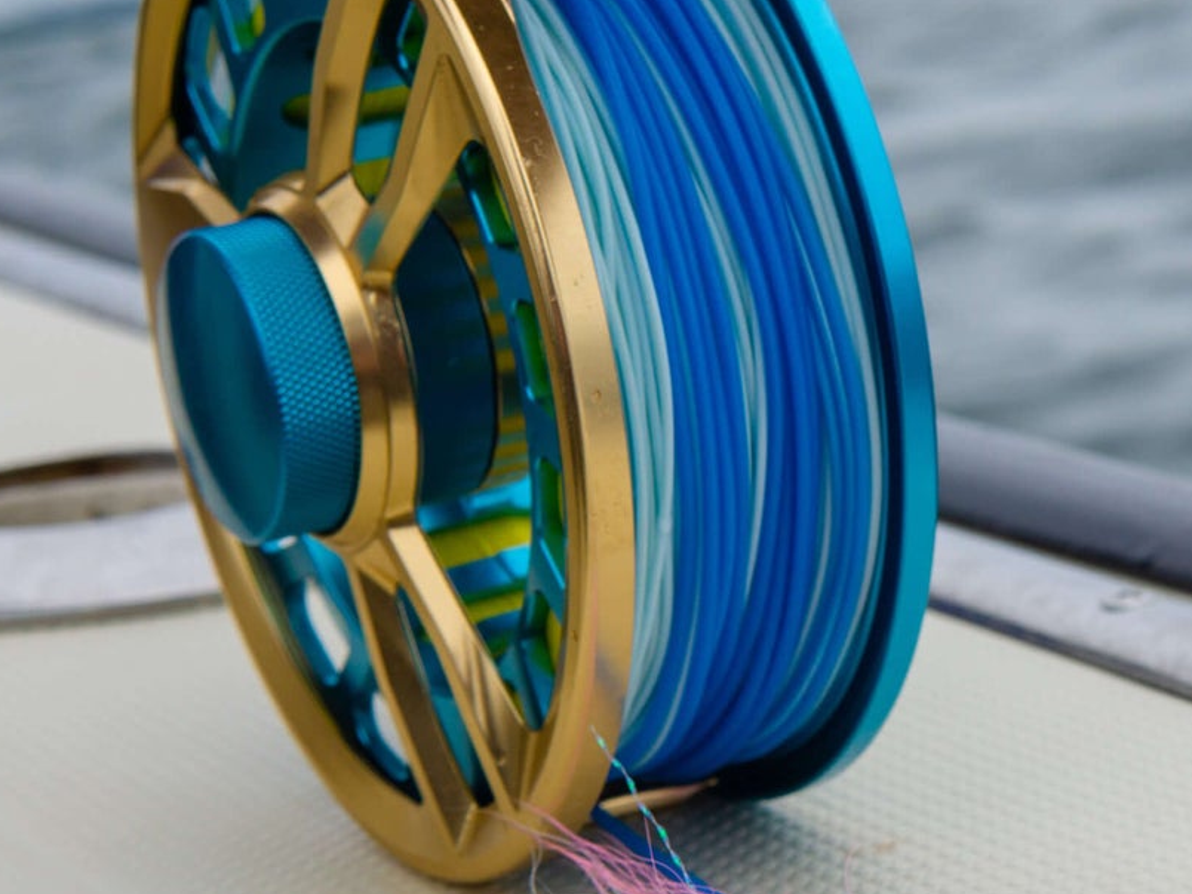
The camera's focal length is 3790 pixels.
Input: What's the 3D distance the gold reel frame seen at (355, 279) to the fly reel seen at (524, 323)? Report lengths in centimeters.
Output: ~1.8 centimeters.
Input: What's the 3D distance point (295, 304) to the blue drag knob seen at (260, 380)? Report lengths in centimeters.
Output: ~0.9 centimeters.
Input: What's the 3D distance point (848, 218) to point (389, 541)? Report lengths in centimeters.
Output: ~5.8 centimeters.
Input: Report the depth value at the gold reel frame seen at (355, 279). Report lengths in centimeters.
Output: ~37.9 centimeters.
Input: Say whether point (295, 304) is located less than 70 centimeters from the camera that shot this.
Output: Yep.
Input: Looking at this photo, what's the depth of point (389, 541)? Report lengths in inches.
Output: ~15.2 inches.
